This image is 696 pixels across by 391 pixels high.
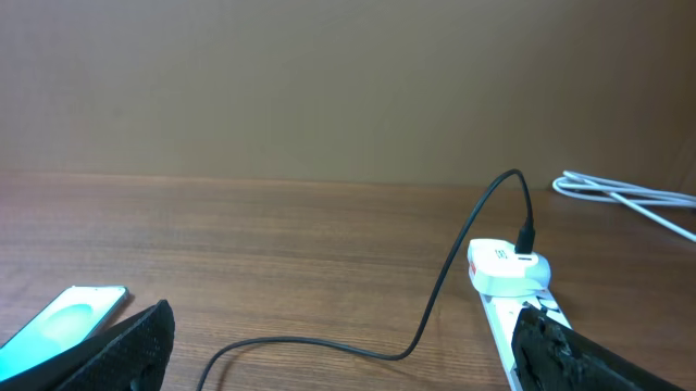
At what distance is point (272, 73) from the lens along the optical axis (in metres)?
0.573

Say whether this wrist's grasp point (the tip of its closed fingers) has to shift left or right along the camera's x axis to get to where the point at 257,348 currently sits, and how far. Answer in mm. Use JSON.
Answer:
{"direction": "left", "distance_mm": 77}

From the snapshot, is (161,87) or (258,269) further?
(161,87)

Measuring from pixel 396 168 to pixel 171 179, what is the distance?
1.361ft

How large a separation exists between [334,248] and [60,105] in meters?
0.574

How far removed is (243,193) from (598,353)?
57.7 centimetres

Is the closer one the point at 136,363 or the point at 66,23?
the point at 136,363

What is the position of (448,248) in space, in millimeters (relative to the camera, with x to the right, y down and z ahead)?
(134, 69, 454)

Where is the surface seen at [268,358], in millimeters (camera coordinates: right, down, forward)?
(-66, 141, 302)

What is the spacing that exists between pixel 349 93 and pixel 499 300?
0.388m

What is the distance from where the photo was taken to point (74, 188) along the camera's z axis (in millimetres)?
618

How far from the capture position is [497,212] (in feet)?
1.771

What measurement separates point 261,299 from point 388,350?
0.141 meters

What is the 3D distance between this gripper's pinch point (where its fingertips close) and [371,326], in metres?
0.259

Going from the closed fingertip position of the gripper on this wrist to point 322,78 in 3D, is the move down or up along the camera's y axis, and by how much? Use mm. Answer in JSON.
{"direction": "up", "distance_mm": 223}

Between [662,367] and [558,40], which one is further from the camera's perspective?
[558,40]

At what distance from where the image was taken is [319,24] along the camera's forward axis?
0.534 m

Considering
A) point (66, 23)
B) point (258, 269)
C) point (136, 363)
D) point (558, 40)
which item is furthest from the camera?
point (66, 23)

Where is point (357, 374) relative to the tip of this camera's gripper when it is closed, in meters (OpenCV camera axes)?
(0.011, 0.113, 0.194)

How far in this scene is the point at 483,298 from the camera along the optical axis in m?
0.357

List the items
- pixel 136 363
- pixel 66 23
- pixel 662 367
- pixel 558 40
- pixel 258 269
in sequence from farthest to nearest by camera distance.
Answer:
1. pixel 66 23
2. pixel 558 40
3. pixel 258 269
4. pixel 662 367
5. pixel 136 363

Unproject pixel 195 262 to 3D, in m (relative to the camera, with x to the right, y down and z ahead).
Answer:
(-0.181, 0.082, 0.427)

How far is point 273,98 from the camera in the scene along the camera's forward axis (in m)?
0.591

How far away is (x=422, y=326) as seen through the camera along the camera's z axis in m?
0.325

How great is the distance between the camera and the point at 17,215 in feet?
1.748

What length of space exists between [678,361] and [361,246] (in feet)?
1.039

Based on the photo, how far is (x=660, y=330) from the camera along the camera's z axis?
331 mm
